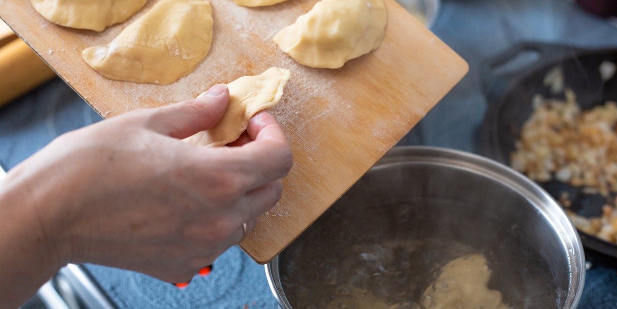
From the look of it, the pale dough dumpling at 243,105 is 0.464 metres from the camera.
